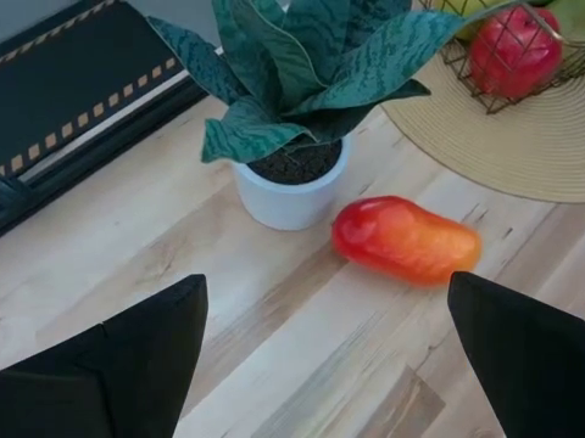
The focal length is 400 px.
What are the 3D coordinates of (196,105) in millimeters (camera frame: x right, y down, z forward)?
(-100, -118, 411)

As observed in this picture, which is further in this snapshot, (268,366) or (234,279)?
(234,279)

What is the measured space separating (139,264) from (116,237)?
35 mm

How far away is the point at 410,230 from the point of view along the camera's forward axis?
0.298 metres

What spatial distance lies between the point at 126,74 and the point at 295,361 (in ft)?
4.968

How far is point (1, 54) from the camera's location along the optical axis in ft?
5.068

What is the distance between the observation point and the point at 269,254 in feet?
1.140

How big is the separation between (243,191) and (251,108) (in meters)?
0.116

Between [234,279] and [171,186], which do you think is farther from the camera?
[171,186]

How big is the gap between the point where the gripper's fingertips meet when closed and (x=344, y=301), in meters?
0.231

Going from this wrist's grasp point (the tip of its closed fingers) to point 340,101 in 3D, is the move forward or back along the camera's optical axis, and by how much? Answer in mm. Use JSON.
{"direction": "forward", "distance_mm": 100}

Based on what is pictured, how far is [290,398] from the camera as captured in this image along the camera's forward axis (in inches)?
11.83

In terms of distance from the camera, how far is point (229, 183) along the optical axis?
37.5 centimetres

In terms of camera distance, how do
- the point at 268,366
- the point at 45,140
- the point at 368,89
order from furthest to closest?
the point at 45,140
the point at 268,366
the point at 368,89

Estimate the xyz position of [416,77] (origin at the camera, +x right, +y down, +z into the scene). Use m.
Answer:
(0.137, -0.157, 0.437)

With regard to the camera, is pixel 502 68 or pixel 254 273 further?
pixel 502 68

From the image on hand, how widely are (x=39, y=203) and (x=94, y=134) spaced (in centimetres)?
8.4

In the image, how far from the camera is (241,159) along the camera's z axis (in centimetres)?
15.9

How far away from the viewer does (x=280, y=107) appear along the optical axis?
26.3 centimetres

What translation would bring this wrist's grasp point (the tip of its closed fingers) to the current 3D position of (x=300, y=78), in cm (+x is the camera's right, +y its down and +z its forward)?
(-0.6, -9.7, 10.7)

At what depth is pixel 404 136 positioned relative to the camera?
0.404 metres

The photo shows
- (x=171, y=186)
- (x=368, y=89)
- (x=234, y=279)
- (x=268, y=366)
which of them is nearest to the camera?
(x=368, y=89)

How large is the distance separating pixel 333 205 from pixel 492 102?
21.9 cm

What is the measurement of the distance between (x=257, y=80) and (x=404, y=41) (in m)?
0.098

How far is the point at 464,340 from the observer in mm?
98

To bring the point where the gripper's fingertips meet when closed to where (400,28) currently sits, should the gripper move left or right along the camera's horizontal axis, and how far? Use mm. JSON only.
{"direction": "right", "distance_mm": 42}

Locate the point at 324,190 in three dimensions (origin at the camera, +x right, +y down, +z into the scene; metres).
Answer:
(0.025, -0.022, 0.303)
